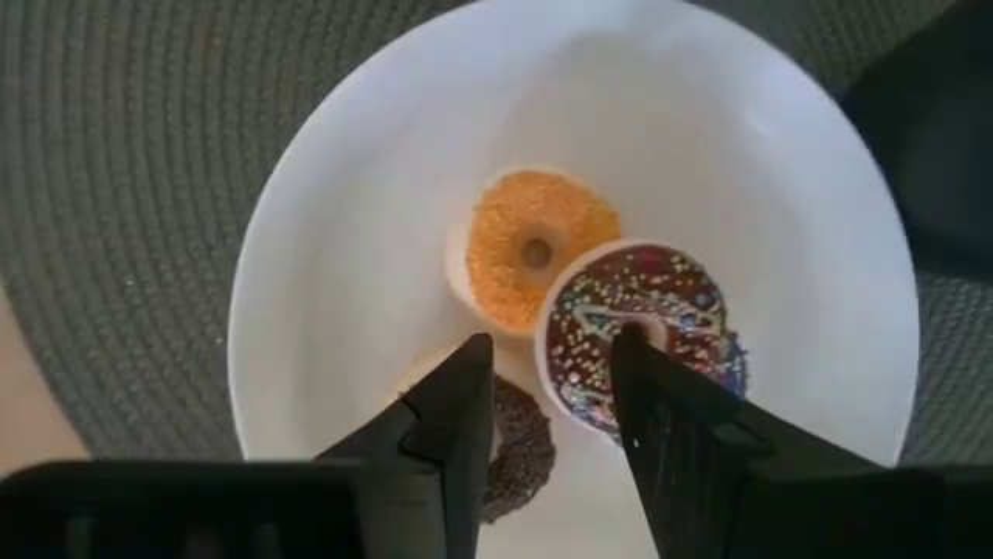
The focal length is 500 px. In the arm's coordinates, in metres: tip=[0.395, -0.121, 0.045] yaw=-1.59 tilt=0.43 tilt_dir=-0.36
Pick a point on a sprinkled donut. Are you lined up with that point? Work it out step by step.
Sprinkled donut: pixel (596, 357)
Going straight down, the gripper lands at: (538, 360)
Gap right in the image ≈ 0.013 m
Gap up in the image ≈ 0.001 m
Image right, in the arm's axes = (cos(yaw), sin(yaw)) = (cos(-1.59), sin(-1.59)) = (-0.019, -1.000)
Image up, in the arm's axes = (-sin(yaw), cos(yaw)) = (1.000, -0.019)
Move = gap right × image right + gap up × image up = 0.013 × (-0.019, -1.000) + 0.001 × (1.000, -0.019) = (0.001, -0.013) m
Goal = tip + move = (0.395, -0.121) + (0.001, -0.013) = (0.396, -0.134) m
Length of the move = √(0.001² + (-0.013)²) = 0.013 m
Lined up (within 0.02 m)? 0.013 < 0.02, so yes
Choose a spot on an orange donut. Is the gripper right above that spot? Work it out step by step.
Orange donut: pixel (534, 247)
Going straight down, the gripper lands at: (538, 360)
Gap right in the image ≈ 0.002 m
Gap up in the image ≈ 0.028 m
Image right, in the arm's axes = (cos(yaw), sin(yaw)) = (cos(-1.59), sin(-1.59)) = (-0.019, -1.000)
Image up, in the arm's axes = (-sin(yaw), cos(yaw)) = (1.000, -0.019)
Move = gap right × image right + gap up × image up = 0.002 × (-0.019, -1.000) + 0.028 × (1.000, -0.019) = (0.028, -0.003) m
Goal = tip + move = (0.395, -0.121) + (0.028, -0.003) = (0.423, -0.124) m
Length of the move = √(0.028² + (-0.003)²) = 0.028 m
Lined up (within 0.02 m)? 0.028 ≥ 0.02, so no
